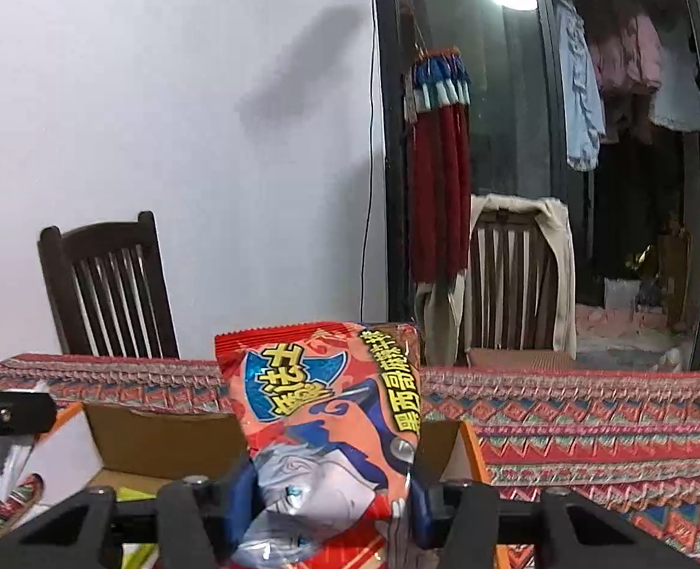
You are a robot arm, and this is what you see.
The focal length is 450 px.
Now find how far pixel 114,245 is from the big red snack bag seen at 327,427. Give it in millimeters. about 1037 millimeters
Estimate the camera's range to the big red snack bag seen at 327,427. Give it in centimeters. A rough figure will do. about 13 centimeters
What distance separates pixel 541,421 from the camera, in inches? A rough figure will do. about 17 inches
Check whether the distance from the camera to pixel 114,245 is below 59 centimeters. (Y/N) N
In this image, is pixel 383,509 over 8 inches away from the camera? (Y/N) N
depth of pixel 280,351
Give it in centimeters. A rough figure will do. about 18 centimeters
